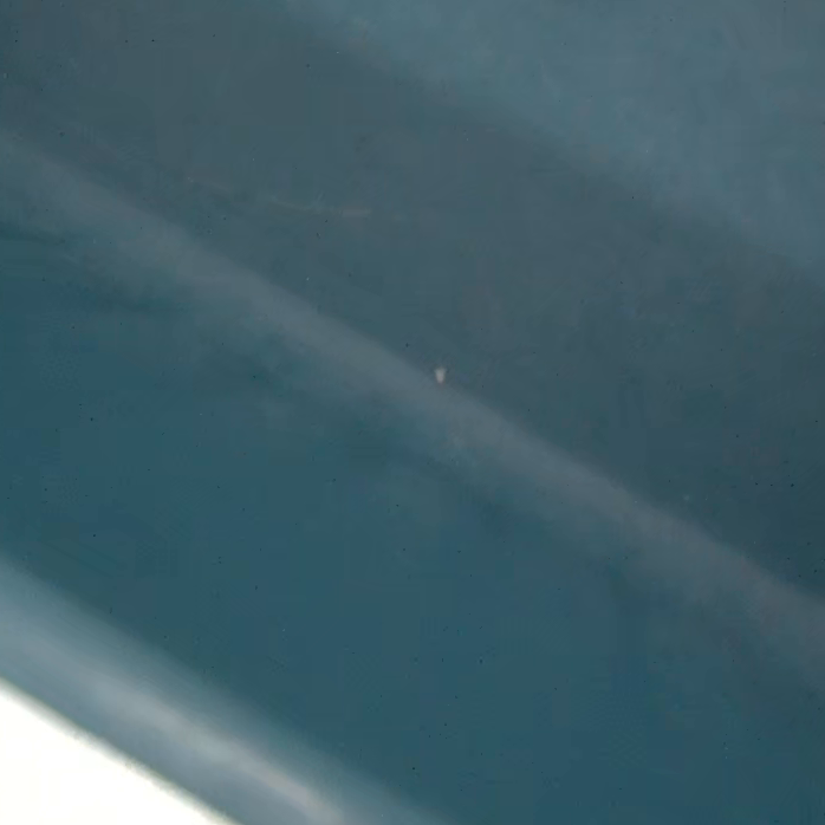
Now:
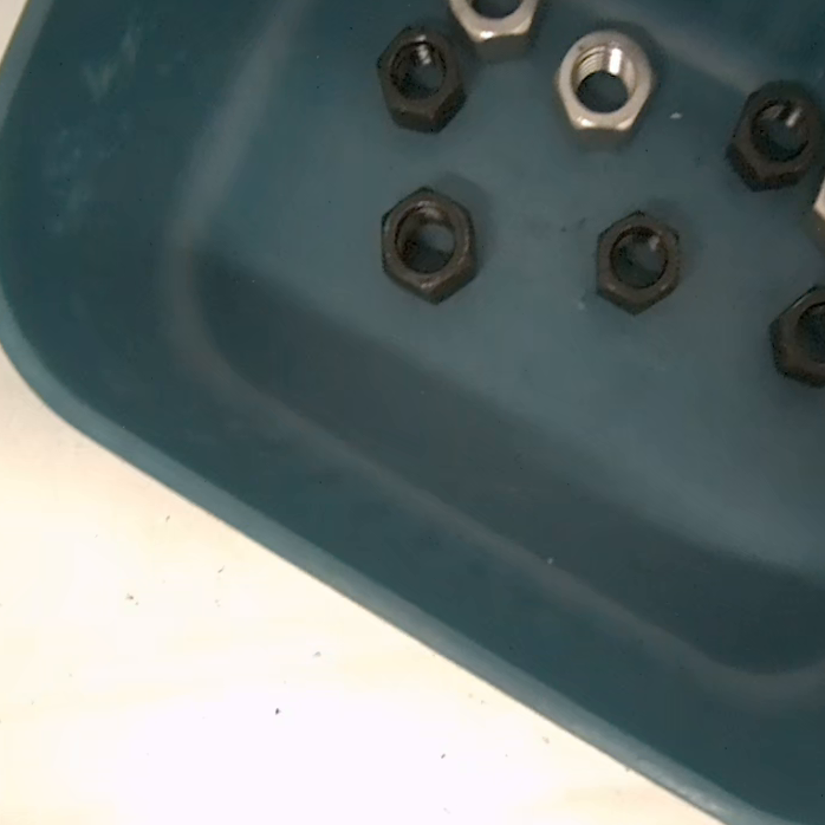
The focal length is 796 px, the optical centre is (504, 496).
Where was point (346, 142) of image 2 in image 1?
out of view
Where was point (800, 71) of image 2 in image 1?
out of view
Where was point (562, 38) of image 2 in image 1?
out of view
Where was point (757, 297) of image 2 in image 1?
out of view
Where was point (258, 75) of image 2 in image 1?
out of view
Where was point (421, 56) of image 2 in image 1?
out of view
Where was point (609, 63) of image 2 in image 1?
out of view
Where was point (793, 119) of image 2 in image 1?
out of view
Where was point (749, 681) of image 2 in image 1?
out of view
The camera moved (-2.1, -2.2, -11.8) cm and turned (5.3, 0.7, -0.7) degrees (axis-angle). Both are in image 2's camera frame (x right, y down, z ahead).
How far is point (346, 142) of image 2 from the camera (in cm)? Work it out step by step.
Match in image 1: out of view, so can't triangulate
Depth ≈ 22.1 cm
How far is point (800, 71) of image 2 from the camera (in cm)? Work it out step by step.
Match in image 1: out of view, so can't triangulate
Depth ≈ 20.8 cm
